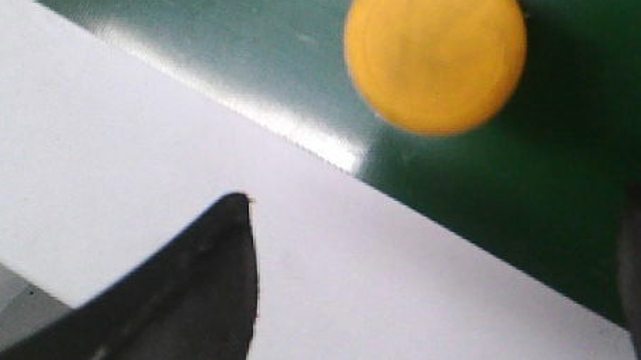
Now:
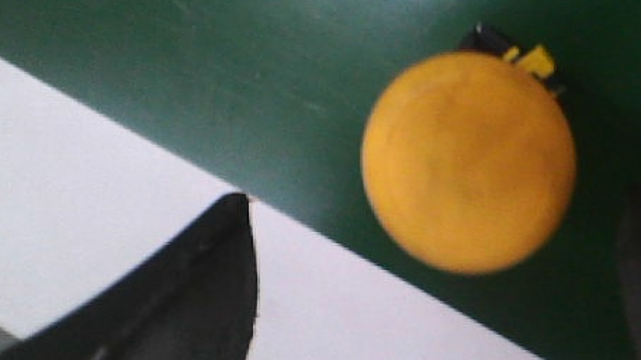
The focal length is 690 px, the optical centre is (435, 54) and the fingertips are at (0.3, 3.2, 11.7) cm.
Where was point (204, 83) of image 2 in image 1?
[206, 16]
